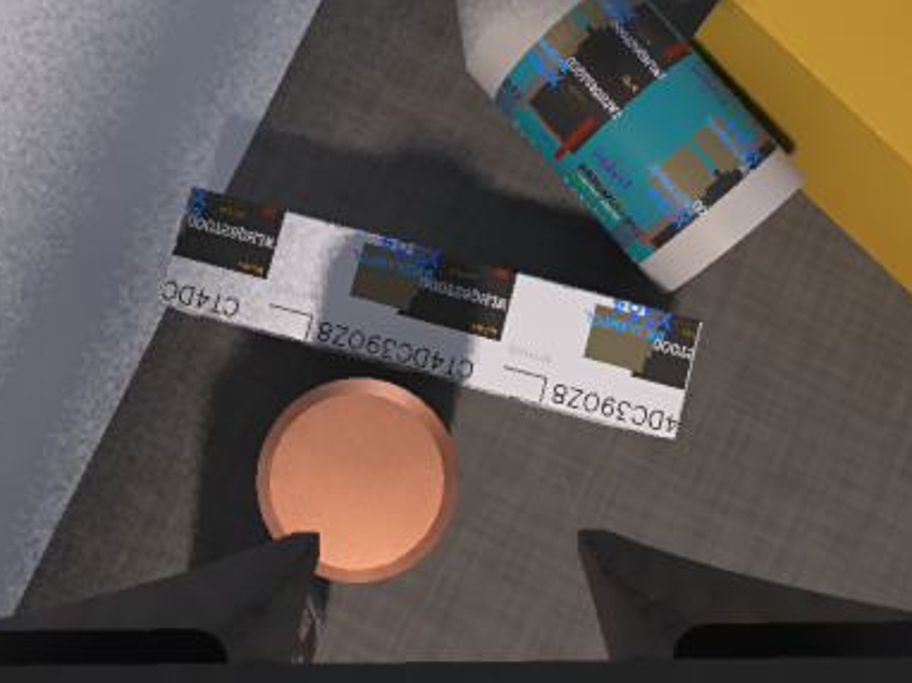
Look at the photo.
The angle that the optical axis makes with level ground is 86 degrees.
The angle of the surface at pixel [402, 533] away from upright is 90 degrees.
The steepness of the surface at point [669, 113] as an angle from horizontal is 0 degrees.
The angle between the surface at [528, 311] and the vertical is 90 degrees.
